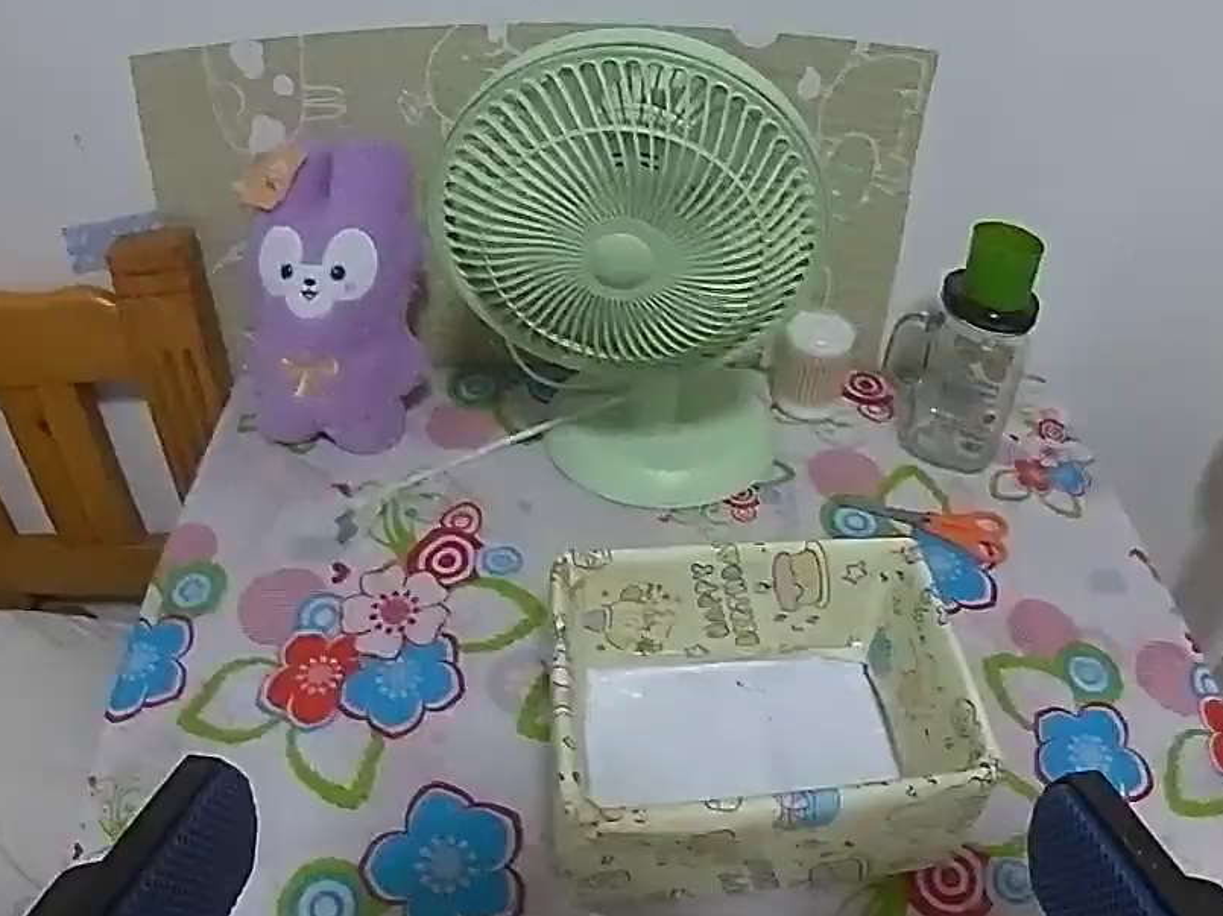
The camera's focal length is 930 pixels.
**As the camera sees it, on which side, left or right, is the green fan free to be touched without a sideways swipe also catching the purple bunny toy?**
right

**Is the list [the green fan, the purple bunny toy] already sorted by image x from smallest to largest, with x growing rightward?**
no

